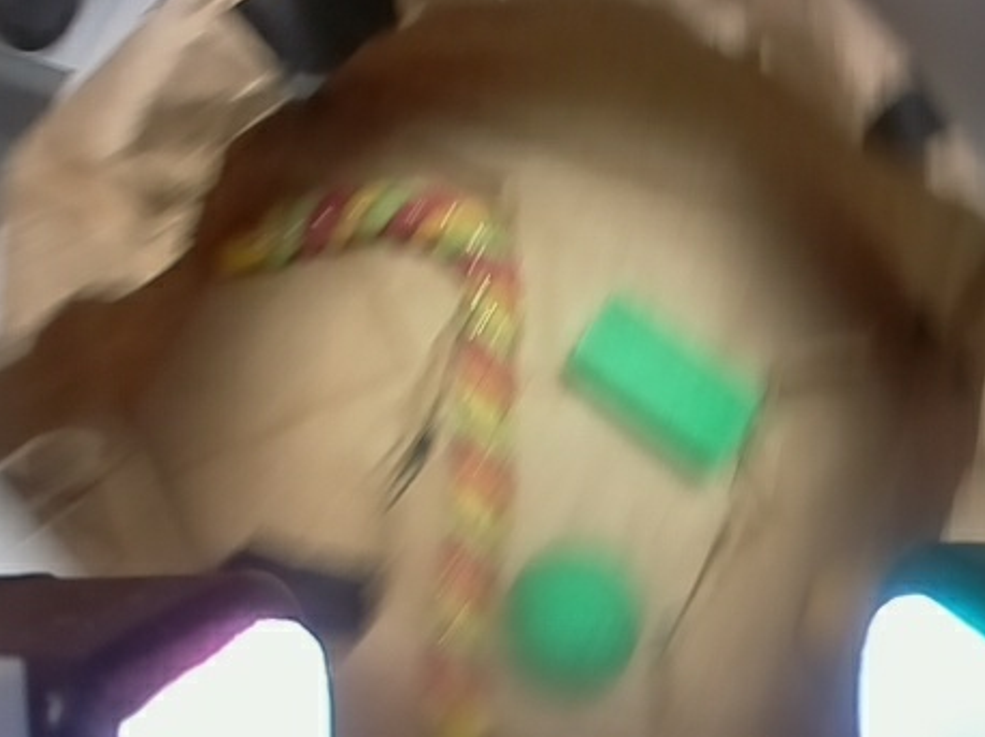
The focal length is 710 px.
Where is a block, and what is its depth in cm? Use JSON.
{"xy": [659, 387], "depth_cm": 23.3}
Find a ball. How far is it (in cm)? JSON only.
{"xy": [566, 624], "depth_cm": 21.9}
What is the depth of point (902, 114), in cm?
17.3
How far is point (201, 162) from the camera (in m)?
0.157
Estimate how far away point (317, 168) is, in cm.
24.0
